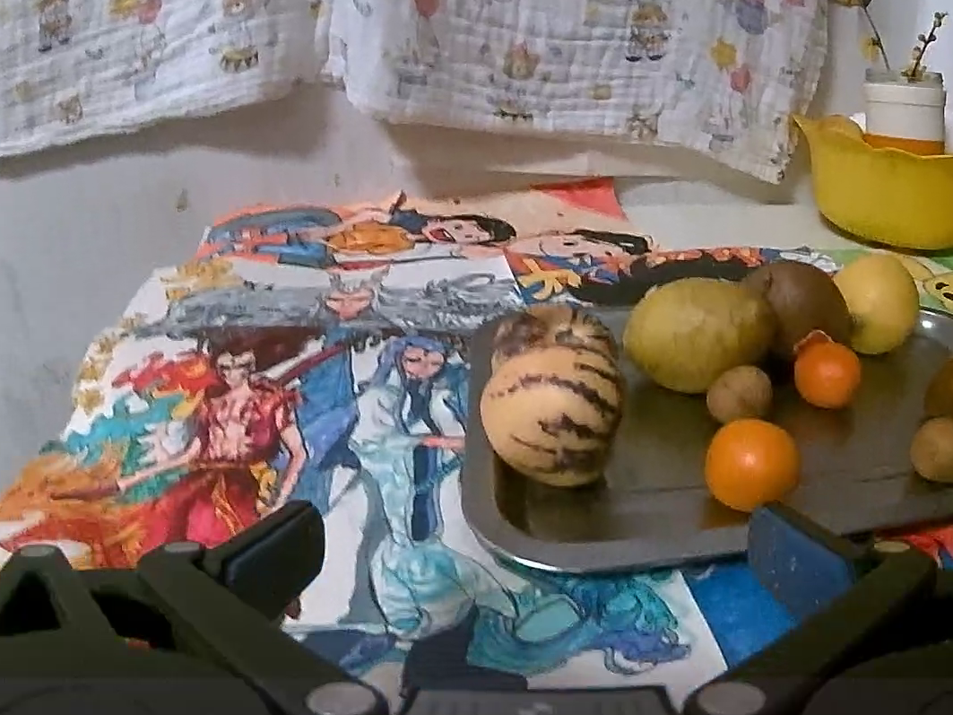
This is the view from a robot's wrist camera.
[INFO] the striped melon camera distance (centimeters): 22.1
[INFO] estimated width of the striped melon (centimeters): 5.0
